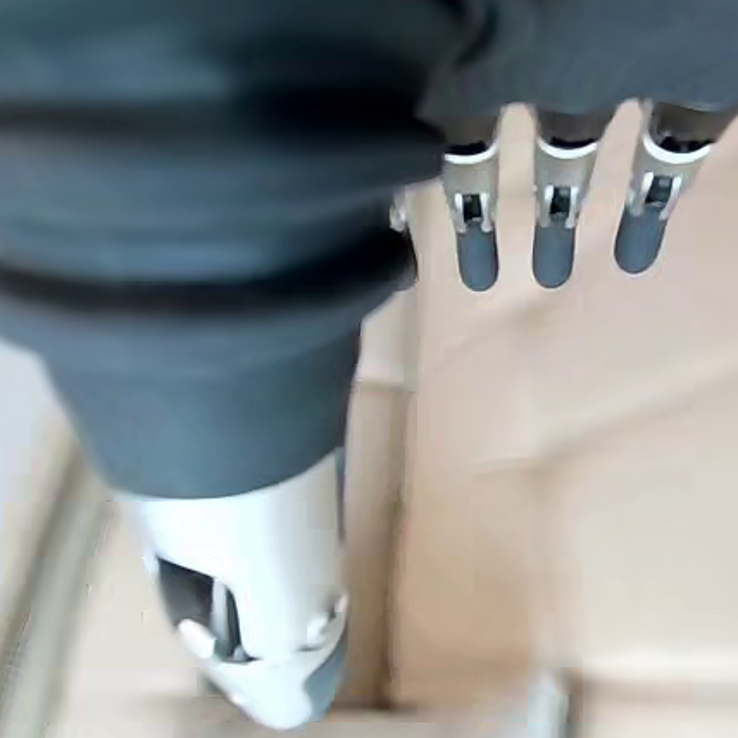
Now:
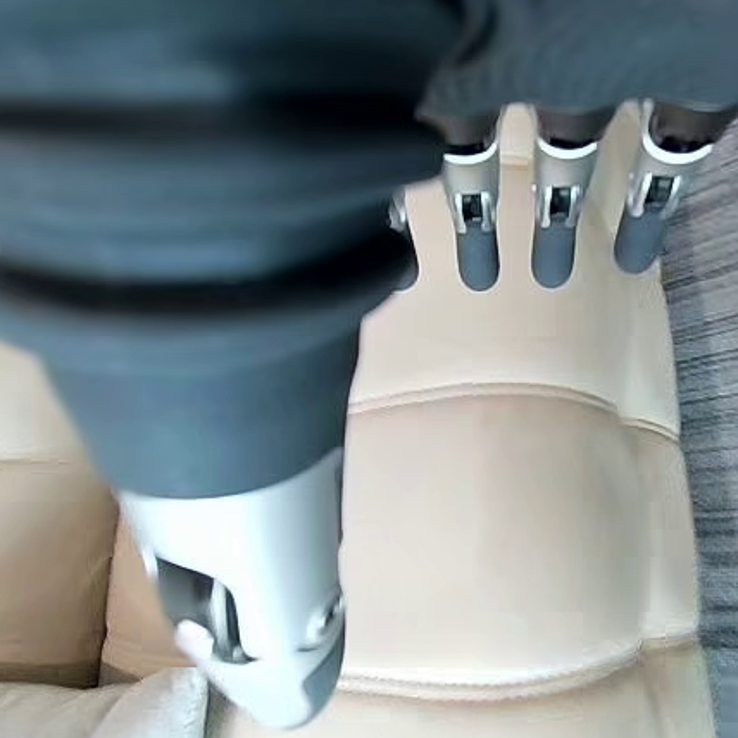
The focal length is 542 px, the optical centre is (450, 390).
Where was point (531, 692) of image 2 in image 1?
out of view
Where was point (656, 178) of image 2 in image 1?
on the gripper
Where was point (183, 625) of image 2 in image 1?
on the gripper
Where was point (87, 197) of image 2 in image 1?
on the gripper
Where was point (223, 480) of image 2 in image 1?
on the gripper
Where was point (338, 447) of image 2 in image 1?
on the gripper
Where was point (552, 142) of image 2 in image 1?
on the gripper
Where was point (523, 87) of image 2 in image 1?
on the gripper
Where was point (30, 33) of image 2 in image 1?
on the gripper
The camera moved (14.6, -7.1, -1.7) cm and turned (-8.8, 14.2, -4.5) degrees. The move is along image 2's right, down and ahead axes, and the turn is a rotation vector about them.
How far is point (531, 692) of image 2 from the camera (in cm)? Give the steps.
Match in image 1: out of view, so can't triangulate
Depth by eye ≈ 31.6 cm
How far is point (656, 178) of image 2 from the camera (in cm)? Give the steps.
Match in image 1: it moves with the camera, so can't triangulate
Depth by eye ≈ 13.6 cm
